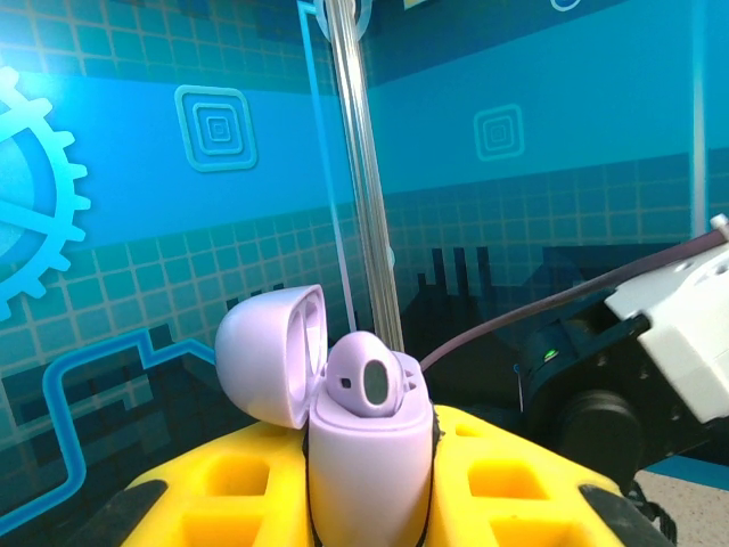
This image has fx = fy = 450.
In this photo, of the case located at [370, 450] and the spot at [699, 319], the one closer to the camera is the case located at [370, 450].
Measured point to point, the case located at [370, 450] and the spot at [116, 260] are 54.3 cm apart.
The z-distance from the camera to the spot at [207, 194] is 60.9 cm.
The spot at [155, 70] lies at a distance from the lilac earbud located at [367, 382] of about 61.7 cm.
